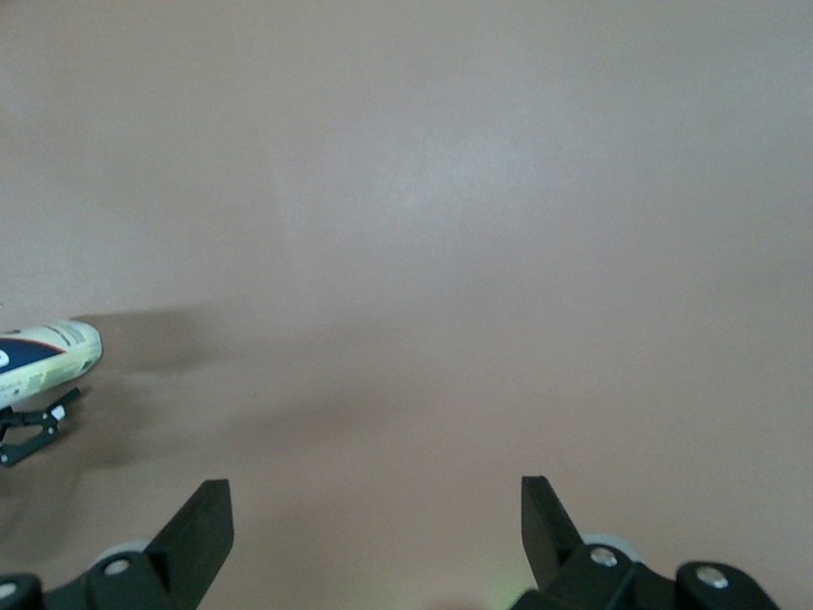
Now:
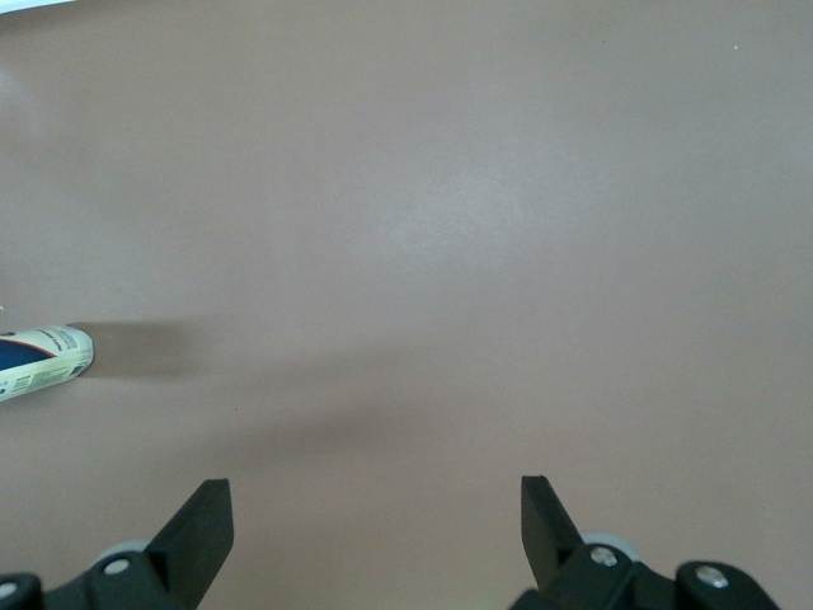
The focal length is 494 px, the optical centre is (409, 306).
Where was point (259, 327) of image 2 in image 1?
[273, 307]
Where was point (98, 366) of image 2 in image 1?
[108, 359]
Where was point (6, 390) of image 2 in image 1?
[20, 390]
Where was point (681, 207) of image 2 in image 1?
[698, 157]
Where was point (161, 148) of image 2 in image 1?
[155, 125]
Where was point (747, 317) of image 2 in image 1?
[766, 265]
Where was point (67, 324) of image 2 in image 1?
[72, 318]
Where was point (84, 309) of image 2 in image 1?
[88, 301]
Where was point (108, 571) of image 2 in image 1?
on the gripper
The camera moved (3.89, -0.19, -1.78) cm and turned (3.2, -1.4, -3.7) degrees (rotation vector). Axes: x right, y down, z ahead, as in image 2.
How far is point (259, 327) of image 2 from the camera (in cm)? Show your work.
Match in image 1: (273, 307)
Lens distortion: small
With the camera's turn undone = (273, 307) rotated by (-3.2, 1.4, 3.7) degrees = (285, 326)
Parallax in x = 285 − 259 = 26 px
Pixels from centre = 285 − 409 = -124 px
Depth = (focal length × move right − pixels from centre × move ahead) ÷ parallax = (494 × 3.89 − (-124) × (-1.78)) ÷ 26 = (1921.66 − 220.72) ÷ 26 = 1700.94 ÷ 26 = 65.4 cm
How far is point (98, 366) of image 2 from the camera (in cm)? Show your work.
Match in image 1: (108, 359)
Lens distortion: small
With the camera's turn undone = (108, 359) rotated by (-3.2, 1.4, 3.7) degrees = (119, 367)
Parallax in x = 119 − 98 = 21 px
Pixels from centre = 119 − 409 = -290 px
Depth = (focal length × move right − pixels from centre × move ahead) ÷ parallax = (494 × 3.89 − (-290) × (-1.78)) ÷ 21 = (1921.66 − 516.2) ÷ 21 = 1405.46 ÷ 21 = 66.9 cm
